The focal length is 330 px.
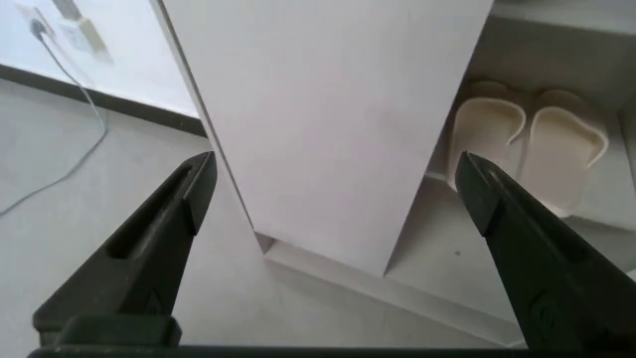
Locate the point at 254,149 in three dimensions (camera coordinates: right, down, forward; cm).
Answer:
(-7.4, -3.6, 41.2)

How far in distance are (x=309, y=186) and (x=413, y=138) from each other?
6.73 inches

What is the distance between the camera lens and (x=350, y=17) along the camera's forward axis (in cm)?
23.5

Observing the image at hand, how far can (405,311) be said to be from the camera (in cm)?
69.2

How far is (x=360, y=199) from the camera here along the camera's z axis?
41.0cm

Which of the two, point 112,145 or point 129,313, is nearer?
point 129,313

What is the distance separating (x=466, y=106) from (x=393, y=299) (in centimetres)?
42.3

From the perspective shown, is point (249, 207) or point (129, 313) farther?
point (249, 207)

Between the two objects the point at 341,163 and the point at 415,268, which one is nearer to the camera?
the point at 341,163

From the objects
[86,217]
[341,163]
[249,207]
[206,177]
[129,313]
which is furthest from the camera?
[86,217]

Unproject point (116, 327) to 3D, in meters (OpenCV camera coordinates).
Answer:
(-0.036, 0.027, 0.059)

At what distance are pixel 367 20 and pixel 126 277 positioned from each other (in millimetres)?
225

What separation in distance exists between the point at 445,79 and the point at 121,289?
24.7 centimetres

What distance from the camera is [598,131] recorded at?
0.41 m

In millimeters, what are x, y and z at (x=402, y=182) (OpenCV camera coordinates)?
(98, 5, 353)

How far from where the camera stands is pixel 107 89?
3.194 ft

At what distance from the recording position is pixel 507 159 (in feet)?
1.41

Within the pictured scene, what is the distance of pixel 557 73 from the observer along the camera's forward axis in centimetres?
46.7

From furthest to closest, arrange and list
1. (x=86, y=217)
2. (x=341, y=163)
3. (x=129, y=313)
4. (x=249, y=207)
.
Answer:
(x=86, y=217) → (x=249, y=207) → (x=341, y=163) → (x=129, y=313)

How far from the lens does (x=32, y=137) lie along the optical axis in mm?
1010

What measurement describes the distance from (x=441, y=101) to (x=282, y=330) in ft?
1.95

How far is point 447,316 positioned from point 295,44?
0.63 meters

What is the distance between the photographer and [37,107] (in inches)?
42.46
